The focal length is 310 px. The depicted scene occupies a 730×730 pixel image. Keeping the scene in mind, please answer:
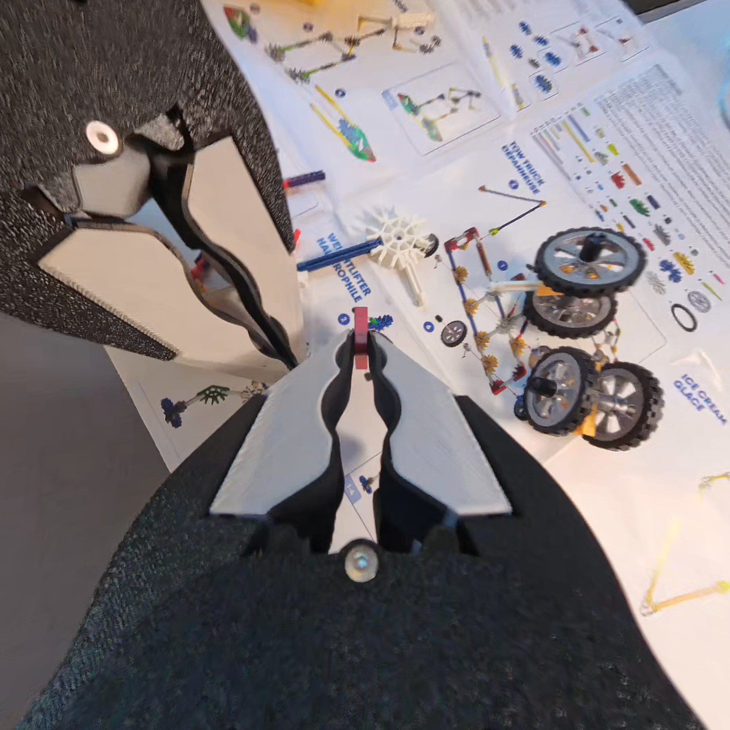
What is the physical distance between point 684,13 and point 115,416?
1.592ft

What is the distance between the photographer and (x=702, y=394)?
183mm

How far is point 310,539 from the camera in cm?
14.8

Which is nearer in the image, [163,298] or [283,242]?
[163,298]

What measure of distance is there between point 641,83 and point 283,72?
25.5 centimetres

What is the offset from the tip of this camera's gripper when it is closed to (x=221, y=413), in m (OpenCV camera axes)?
(-0.074, 0.039, 0.004)

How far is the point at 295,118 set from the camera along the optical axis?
19.0 cm

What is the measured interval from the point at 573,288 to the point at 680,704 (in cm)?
14.1

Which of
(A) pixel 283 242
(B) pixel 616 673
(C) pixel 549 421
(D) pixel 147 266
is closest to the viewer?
(B) pixel 616 673

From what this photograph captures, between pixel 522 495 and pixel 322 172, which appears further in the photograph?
pixel 322 172

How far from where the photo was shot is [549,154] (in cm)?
20.4

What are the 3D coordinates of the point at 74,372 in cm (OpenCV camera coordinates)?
(-14.5, 0.4, 15.3)

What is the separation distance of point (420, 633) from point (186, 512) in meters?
0.049

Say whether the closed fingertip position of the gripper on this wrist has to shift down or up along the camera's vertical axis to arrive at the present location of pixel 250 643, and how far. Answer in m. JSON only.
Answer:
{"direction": "down", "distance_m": 0.053}

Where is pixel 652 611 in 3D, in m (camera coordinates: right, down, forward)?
(0.147, 0.127, 0.157)

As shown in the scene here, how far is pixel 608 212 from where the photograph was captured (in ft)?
0.658

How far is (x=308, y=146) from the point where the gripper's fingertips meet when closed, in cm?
12.9

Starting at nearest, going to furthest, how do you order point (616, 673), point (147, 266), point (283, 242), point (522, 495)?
point (616, 673) < point (522, 495) < point (147, 266) < point (283, 242)

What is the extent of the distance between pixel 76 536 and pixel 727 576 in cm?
32.9

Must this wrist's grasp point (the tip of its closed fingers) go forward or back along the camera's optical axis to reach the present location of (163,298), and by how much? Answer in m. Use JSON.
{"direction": "back", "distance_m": 0.059}

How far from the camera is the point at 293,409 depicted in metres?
0.090

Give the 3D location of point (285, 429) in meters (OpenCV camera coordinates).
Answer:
(-0.022, 0.018, 0.083)

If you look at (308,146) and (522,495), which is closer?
(522,495)

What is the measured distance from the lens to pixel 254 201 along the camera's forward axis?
0.102m

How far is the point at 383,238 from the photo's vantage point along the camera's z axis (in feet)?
0.594

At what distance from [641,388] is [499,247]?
0.106 metres

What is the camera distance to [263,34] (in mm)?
198
